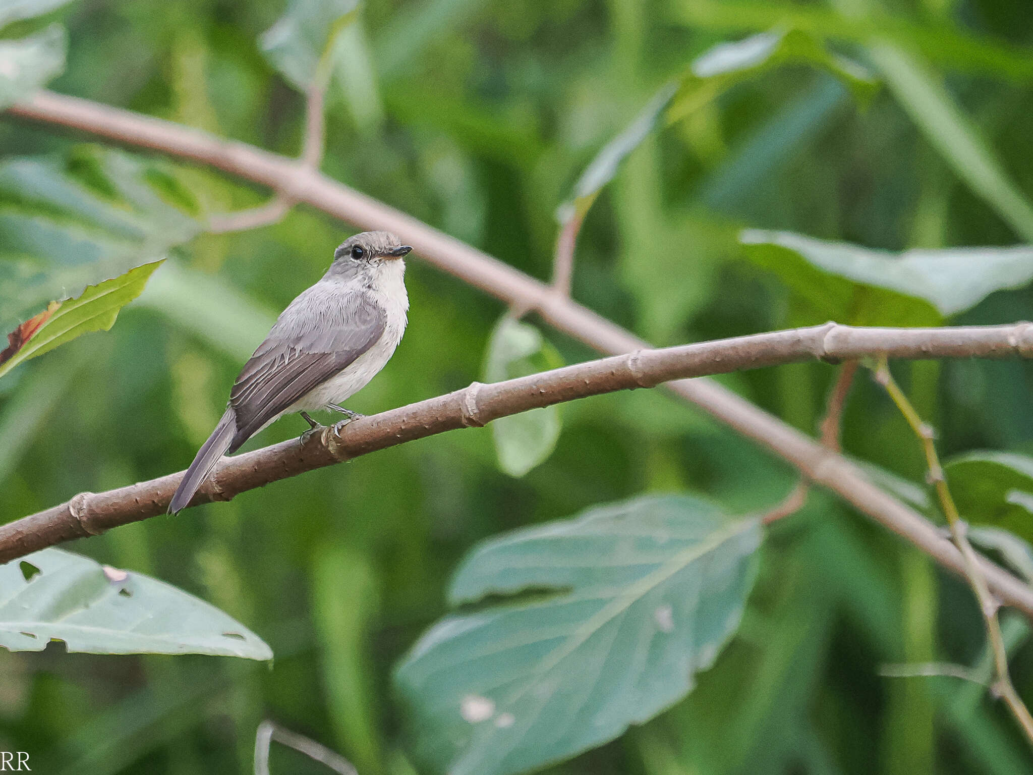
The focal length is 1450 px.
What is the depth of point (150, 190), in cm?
60.8
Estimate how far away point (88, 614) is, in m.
0.43
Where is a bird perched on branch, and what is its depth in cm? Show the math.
Location: (315, 349)
Edge pixels: (168, 508), (410, 248)
Size in the image = sqrt((410 - 168)^2 + (508 - 248)^2) = 355 px
Physical size: about 12.0 cm
Distance = focal length * physical size / size in the image = 1450 * 12.0 / 355 = 49.0 cm
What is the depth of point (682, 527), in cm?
58.2
